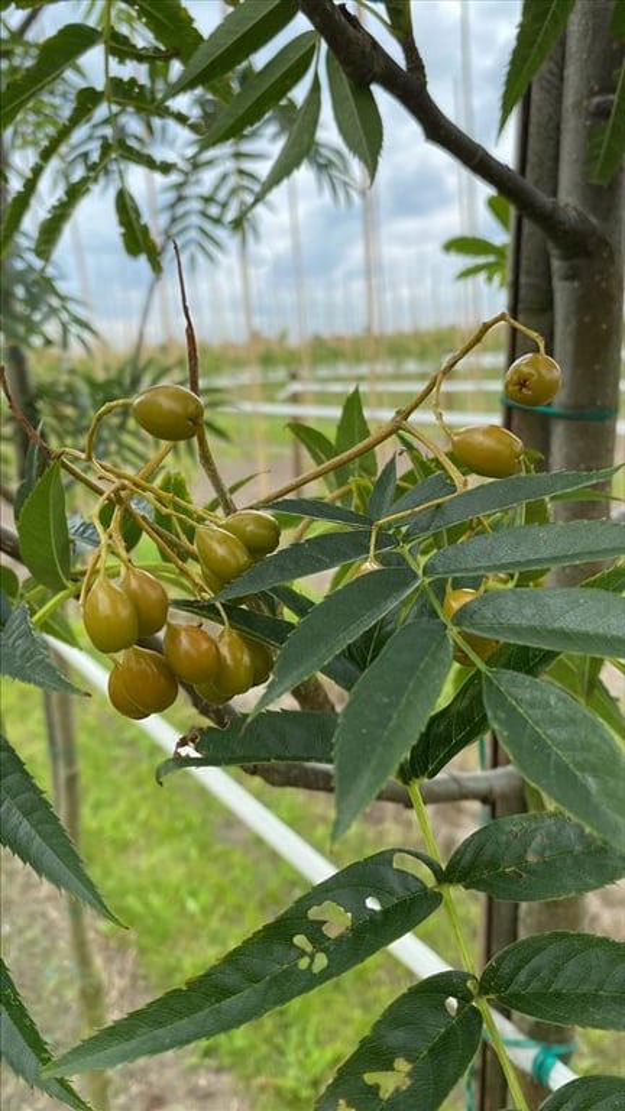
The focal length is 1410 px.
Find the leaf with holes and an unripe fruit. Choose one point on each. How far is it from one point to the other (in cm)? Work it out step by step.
Leaf with holes: at (272, 962), depth: about 43.6 cm
Unripe fruit: at (469, 637), depth: about 46.5 cm
Difference in the image plane: about 11.8 cm
Depth difference = 46.5 - 43.6 = 2.9 cm
Straight-line distance = sqrt(difference in the image plane^2 + depth difference^2) = sqrt(11.8^2 + 2.9^2) = 12.2 cm
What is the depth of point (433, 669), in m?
0.405
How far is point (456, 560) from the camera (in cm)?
44.8
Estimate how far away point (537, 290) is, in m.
0.694
